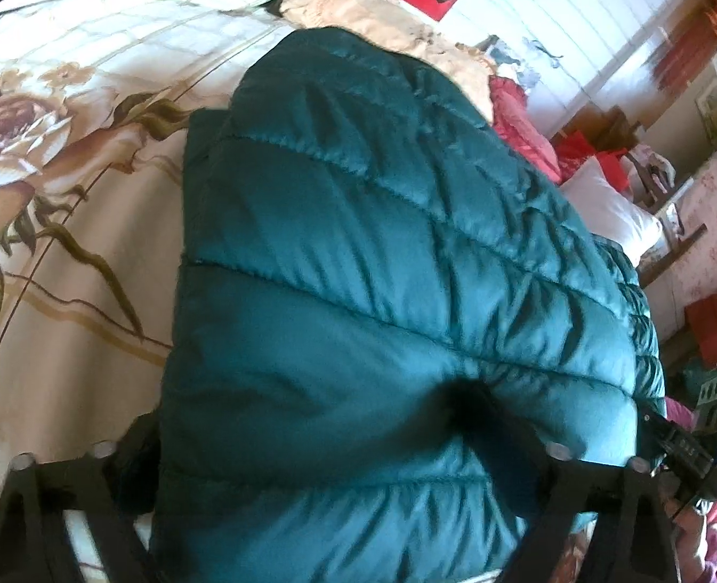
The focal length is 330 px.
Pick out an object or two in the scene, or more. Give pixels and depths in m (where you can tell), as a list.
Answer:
- dark green quilted puffer jacket [377, 279]: 0.091 m
- cream floral sheet [14, 161]

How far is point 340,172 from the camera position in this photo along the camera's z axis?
9.5 cm

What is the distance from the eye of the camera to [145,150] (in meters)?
0.150

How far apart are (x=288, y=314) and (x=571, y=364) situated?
122 mm

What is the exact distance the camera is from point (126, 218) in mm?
126

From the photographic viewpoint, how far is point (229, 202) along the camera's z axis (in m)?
0.082

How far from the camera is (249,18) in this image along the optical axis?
0.373 meters

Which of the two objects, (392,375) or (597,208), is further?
(597,208)

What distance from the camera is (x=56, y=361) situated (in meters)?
0.082

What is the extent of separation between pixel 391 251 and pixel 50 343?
0.131 meters

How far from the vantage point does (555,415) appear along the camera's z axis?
4.22 inches

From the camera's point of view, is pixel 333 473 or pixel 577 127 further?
pixel 577 127

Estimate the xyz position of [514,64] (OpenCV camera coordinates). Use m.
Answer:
(0.587, -0.817, 0.883)

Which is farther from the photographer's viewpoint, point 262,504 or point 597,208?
point 597,208

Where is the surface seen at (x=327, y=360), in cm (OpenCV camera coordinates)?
(-0.8, 1.8, 8.3)

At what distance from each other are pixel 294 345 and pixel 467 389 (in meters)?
0.060

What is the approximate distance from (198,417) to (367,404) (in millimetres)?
44

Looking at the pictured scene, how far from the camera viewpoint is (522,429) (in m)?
0.079
